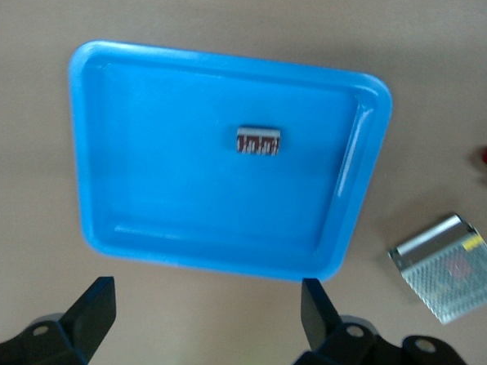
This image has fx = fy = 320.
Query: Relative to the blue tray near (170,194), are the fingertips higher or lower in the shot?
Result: Lower
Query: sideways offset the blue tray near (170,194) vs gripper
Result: Left 64 millimetres
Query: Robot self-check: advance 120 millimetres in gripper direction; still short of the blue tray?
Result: Yes
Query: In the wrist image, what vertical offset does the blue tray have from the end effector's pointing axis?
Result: Up 17 millimetres
